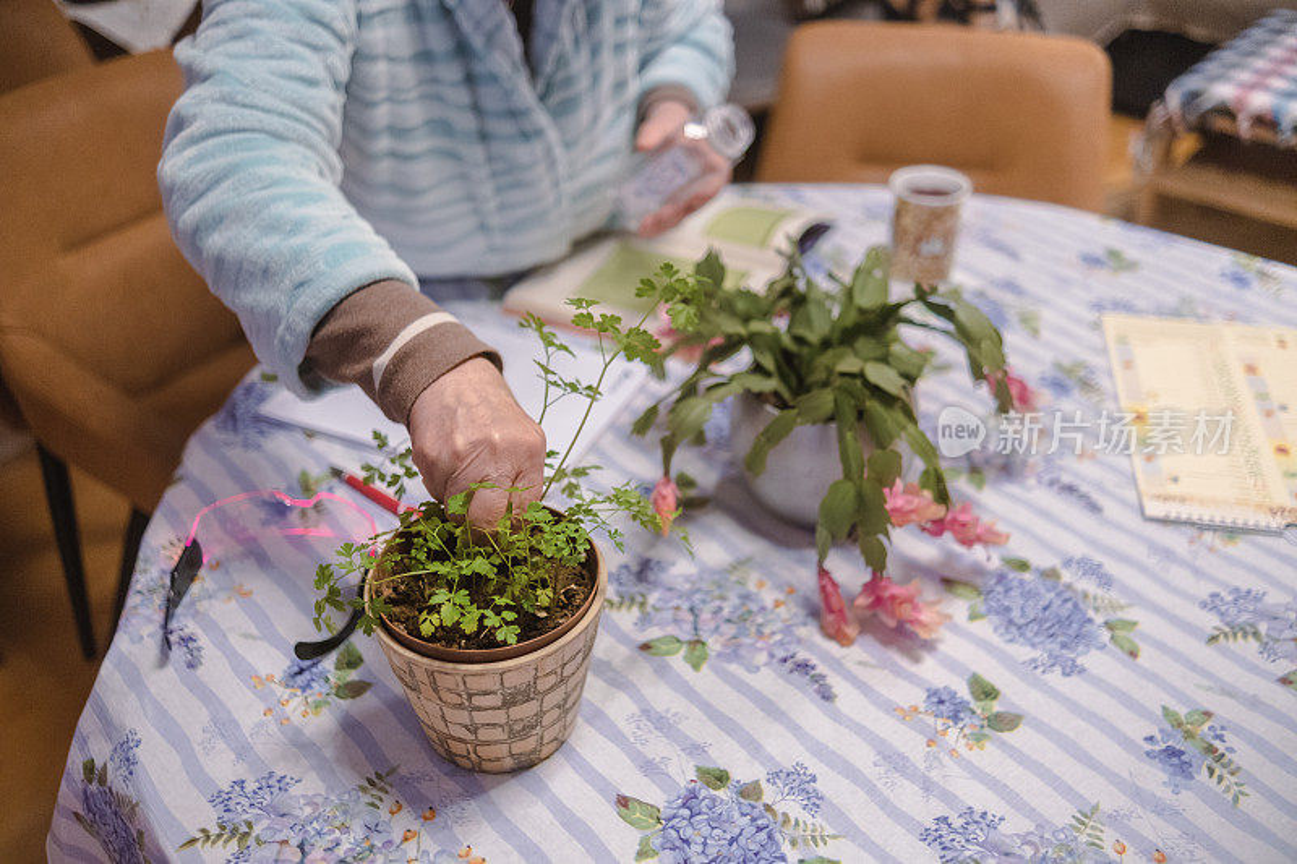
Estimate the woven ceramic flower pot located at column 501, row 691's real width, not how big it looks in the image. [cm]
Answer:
13.2 cm
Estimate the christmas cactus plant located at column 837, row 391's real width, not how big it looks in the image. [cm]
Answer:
25.7 cm
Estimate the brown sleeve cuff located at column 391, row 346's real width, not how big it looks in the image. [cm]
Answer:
8.5 cm
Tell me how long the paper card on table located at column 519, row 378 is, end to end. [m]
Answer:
0.295 m
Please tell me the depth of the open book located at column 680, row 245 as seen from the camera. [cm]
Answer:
120.7 cm
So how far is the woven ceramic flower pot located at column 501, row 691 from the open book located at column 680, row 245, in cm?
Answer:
61.3 cm
